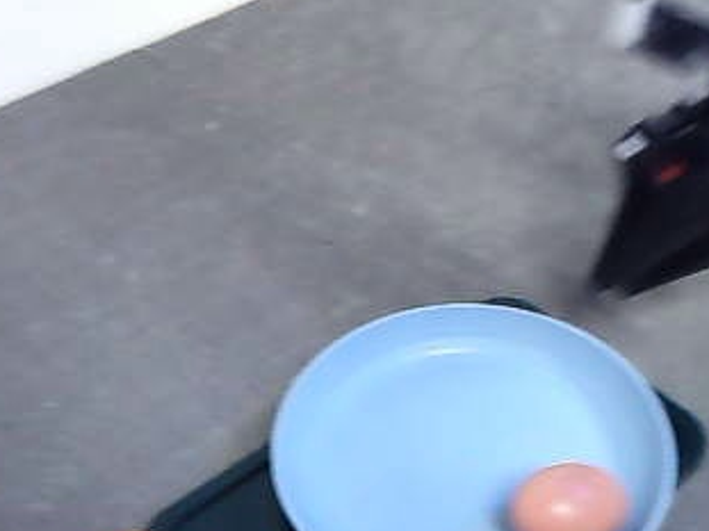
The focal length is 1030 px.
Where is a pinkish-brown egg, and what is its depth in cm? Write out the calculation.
Pixel: (571, 507)
Opposite edges: (509, 509), (628, 509)
Size in pixels = 628 - 509 = 119 px
True size: about 5.8 cm
Distance from the camera = focal length * true size / size in pixels = 1030 * 5.8 / 119 = 50.2 cm
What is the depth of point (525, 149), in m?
0.76
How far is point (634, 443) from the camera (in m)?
0.55
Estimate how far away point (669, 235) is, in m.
0.56
